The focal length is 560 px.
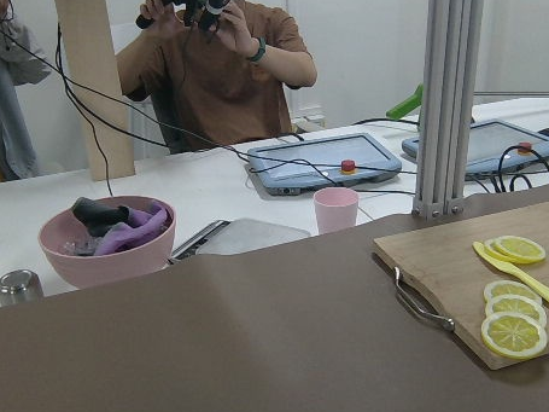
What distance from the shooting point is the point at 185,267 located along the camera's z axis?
691 millimetres

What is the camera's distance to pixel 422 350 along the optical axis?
0.543 metres

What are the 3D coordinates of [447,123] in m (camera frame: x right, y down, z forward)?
(0.222, -0.106, 0.718)

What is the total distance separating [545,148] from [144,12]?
0.971 metres

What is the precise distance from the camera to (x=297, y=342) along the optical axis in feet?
1.848

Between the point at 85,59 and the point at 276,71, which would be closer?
the point at 85,59

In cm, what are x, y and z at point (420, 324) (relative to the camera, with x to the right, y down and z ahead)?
(15.2, 12.3, 57.9)

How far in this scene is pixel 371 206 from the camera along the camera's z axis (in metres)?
1.052

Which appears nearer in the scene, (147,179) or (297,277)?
(297,277)

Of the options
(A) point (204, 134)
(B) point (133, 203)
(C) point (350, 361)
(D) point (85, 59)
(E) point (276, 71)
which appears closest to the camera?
(C) point (350, 361)

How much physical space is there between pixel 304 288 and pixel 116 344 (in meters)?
0.214

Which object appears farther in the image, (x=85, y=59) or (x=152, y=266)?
(x=85, y=59)

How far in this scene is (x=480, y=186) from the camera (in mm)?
1077

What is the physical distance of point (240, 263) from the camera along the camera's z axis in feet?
2.291

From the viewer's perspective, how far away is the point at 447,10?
0.643 metres

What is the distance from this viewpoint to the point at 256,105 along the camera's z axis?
5.365ft

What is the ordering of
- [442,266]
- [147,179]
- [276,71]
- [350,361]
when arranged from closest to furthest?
[350,361] → [442,266] → [147,179] → [276,71]

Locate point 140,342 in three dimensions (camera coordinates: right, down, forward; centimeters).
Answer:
(-13.7, 13.9, 57.5)

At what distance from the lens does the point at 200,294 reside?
25.46 inches

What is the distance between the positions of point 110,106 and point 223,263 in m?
0.612

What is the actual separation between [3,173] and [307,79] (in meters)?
0.851

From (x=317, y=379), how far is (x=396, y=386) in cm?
7.1

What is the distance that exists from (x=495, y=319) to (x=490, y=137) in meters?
0.843
